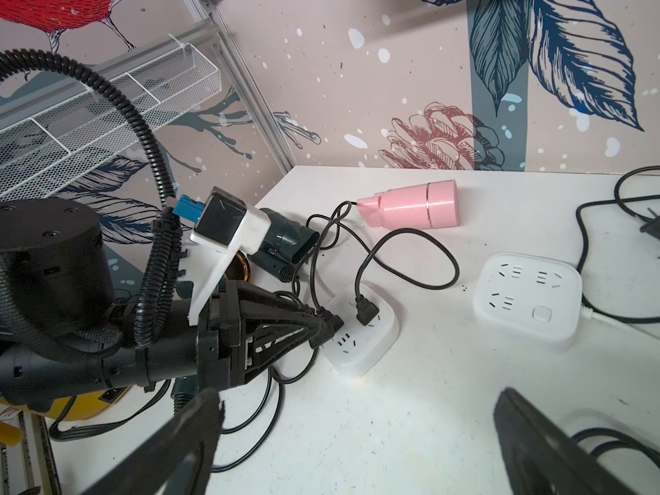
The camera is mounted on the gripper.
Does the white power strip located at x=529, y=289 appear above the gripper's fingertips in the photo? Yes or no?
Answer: yes
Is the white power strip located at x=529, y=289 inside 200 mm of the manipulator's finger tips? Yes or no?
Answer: no
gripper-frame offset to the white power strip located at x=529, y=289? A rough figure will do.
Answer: 19 cm to the right, 9 cm down, 19 cm forward
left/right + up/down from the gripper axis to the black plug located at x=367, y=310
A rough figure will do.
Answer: 1 cm to the right, 14 cm down
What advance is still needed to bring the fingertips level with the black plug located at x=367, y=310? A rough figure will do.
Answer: 21 cm
